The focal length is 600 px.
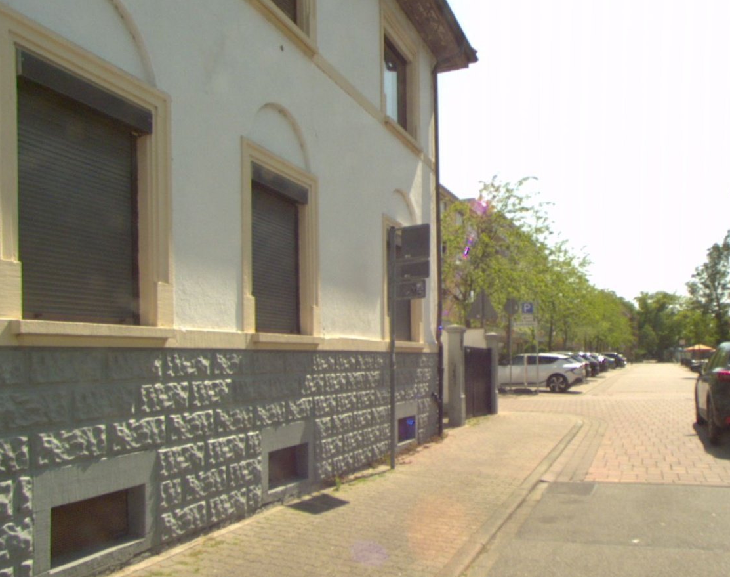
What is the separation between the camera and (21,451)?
341cm

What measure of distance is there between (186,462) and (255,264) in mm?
1991

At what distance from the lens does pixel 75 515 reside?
3.63 meters

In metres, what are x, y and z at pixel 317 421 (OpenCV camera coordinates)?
(-0.47, 1.41, 6.21)

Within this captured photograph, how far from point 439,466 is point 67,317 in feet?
18.1

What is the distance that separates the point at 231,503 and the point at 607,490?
4.78 metres

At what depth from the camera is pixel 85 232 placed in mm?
4166

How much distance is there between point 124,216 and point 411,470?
5029 millimetres

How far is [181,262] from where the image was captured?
185 inches

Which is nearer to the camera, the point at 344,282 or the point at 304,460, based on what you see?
the point at 304,460

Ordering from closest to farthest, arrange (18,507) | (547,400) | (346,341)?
(18,507) < (346,341) < (547,400)

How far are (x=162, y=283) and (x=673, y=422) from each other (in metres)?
12.8

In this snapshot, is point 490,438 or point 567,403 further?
point 567,403

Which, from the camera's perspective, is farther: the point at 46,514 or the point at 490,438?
the point at 490,438

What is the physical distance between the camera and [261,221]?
5896 millimetres

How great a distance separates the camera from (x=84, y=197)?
13.7ft

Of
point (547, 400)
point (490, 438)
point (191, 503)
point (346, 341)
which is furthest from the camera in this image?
point (547, 400)

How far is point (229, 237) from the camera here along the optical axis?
17.2ft

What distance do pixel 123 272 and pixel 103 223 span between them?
338 mm

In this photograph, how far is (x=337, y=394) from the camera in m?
6.66

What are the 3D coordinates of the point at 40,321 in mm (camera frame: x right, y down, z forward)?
(-1898, 226, 3783)

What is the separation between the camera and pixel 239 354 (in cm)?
521

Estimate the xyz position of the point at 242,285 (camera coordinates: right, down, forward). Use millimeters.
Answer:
(-1028, 2, 5350)
